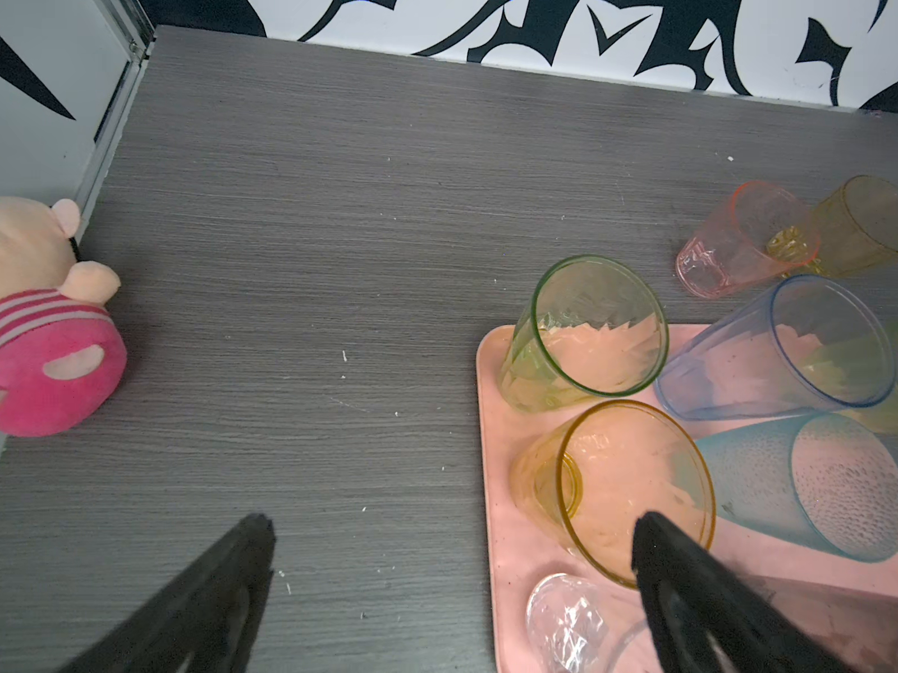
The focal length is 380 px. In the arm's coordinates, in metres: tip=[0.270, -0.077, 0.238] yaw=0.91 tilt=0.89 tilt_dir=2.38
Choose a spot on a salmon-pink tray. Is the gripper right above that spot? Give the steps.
Salmon-pink tray: at (528, 557)
Where the gripper would land: (411, 515)
Offset right in the image ~ 0.093 m
Offset up in the image ~ -0.029 m
Image right, in the arm's axes = (cos(yaw), sin(yaw)) = (cos(0.91), sin(0.91)) = (0.614, 0.790)
Image up, in the arm's axes = (-sin(yaw), cos(yaw)) = (-0.790, 0.614)
Move = offset right * image right + offset up * image up = 0.093 * (0.614, 0.790) + (-0.029) * (-0.790, 0.614) = (0.080, 0.056) m
Target = tip + move = (0.270, -0.077) + (0.080, 0.056) = (0.350, -0.021) m
Length of the move = sqrt(0.080**2 + 0.056**2) = 0.098 m
Lined up (within 0.02 m)? 0.098 >= 0.02, so no
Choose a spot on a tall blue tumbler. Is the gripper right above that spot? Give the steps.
Tall blue tumbler: at (779, 358)
Where the gripper would land: (411, 515)
Offset right in the image ~ 0.221 m
Offset up in the image ~ 0.082 m
Image right, in the arm's axes = (cos(yaw), sin(yaw)) = (cos(0.91), sin(0.91)) = (0.614, 0.790)
Image up, in the arm's axes = (-sin(yaw), cos(yaw)) = (-0.790, 0.614)
Move = offset right * image right + offset up * image up = 0.221 * (0.614, 0.790) + 0.082 * (-0.790, 0.614) = (0.071, 0.225) m
Target = tip + move = (0.270, -0.077) + (0.071, 0.225) = (0.341, 0.148) m
Length of the move = sqrt(0.071**2 + 0.225**2) = 0.236 m
Lined up (within 0.02 m)? 0.236 >= 0.02, so no
